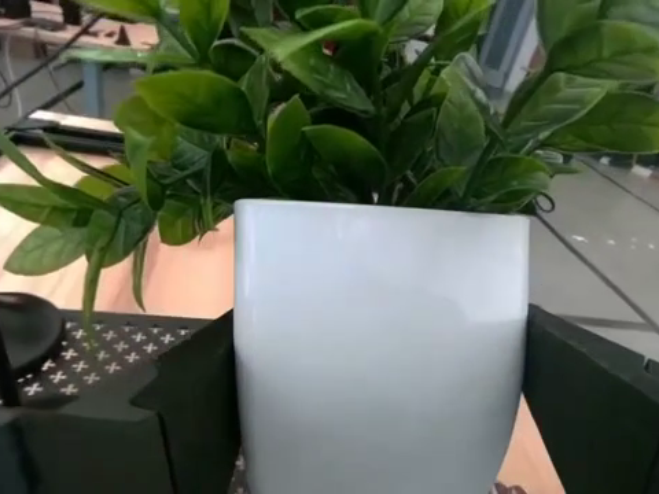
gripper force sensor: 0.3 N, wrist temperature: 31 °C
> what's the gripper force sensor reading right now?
0.3 N
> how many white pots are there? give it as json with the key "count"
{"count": 1}
> Checking: how far is the point at (505, 405) from my camera right now? Give it in cm. Answer in a sentence.
From the lens, the point at (505, 405) is about 8.6 cm away.
> What's the camera's distance to the white square plant pot at (382, 336)? Give it in cm. Answer in a sentence.
Relative to the camera, the white square plant pot at (382, 336) sits at a depth of 7.8 cm.
> What's the as-the-crow-flies distance from the white square plant pot at (382, 336) to the point at (354, 332)? Give it in cm. Answer in a sentence.
The point at (354, 332) lies at a distance from the white square plant pot at (382, 336) of about 0.5 cm.
> Would the point at (651, 453) be farther from the viewpoint than the point at (91, 159)?
No.
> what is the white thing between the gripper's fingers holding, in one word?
leaves
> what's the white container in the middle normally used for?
it's normally used for holding a plant.
